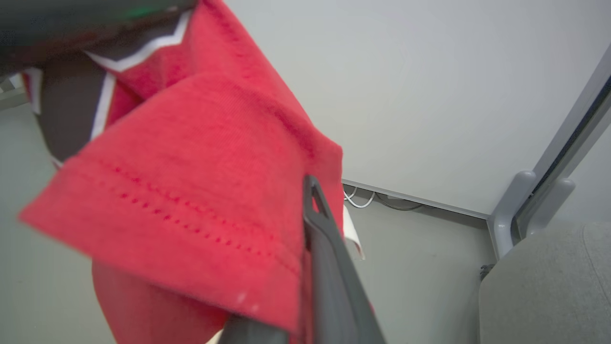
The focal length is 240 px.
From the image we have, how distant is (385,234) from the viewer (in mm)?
680

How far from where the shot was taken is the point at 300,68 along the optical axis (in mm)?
608

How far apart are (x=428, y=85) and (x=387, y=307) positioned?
50.7 centimetres

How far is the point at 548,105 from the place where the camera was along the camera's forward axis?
43.5 centimetres

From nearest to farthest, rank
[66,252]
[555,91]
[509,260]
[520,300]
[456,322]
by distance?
[520,300], [509,260], [555,91], [456,322], [66,252]

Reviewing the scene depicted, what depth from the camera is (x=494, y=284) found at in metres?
0.385

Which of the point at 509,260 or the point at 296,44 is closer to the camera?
the point at 509,260

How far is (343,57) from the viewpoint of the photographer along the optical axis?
548 millimetres

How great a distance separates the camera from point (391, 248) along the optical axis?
641mm

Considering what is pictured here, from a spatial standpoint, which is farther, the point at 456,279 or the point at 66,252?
the point at 66,252

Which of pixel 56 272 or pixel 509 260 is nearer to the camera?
pixel 509 260

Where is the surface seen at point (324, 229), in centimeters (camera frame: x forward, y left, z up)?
(7.5, -0.7, -1.9)

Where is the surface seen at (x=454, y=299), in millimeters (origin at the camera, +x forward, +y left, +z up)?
(528, -352, -303)

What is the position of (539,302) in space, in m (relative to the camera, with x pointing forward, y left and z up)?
(0.270, -0.295, -0.166)

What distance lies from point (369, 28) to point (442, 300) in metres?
0.634

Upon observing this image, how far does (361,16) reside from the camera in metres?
0.486

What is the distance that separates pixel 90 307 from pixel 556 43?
1.132 m

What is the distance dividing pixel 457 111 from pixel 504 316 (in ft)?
1.305

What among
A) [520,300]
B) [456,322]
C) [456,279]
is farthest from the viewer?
[456,279]

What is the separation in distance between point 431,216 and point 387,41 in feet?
1.741

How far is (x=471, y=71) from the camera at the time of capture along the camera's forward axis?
0.460m

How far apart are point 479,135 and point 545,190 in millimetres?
215

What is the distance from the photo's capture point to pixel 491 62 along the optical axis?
0.437 meters
